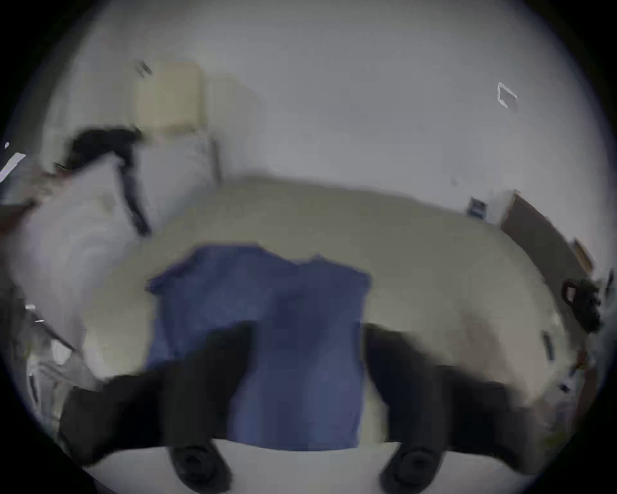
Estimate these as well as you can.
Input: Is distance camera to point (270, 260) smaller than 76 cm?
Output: Yes
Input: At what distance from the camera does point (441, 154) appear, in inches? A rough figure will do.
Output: 32 in
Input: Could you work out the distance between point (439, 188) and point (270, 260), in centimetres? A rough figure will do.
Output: 115 cm
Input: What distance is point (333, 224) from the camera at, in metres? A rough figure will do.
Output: 0.63 m
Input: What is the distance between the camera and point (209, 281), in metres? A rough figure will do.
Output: 0.39 m
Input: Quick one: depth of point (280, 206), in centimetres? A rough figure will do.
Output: 70 cm
